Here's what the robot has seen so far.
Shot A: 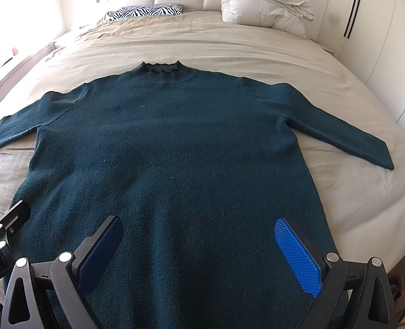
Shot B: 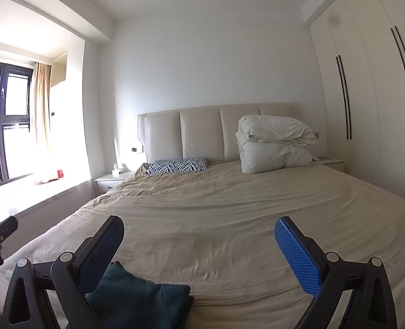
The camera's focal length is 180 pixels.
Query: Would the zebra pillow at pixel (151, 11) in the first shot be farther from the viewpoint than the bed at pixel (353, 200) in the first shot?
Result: Yes
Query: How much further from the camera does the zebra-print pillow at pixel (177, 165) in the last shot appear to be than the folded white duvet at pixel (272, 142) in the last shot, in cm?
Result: 45.1 cm
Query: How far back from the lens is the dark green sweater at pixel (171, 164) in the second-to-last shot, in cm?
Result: 27.8 cm
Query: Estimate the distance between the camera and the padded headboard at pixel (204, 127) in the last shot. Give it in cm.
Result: 204.7 cm
